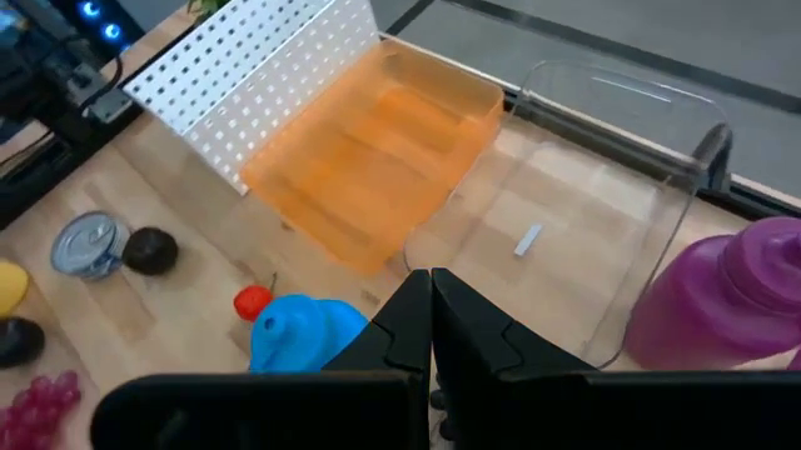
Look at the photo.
From the camera's view, is it untrue that the tomato at 254,298 is not to the left of the magenta bottle at 716,314? -> yes
After mirroring the image top-to-bottom, is the tomato at 254,298 on the right or left side? -> left
With x increasing rightward, is the step dx from the image centre to the white perforated tray at 279,60 positive? -> no
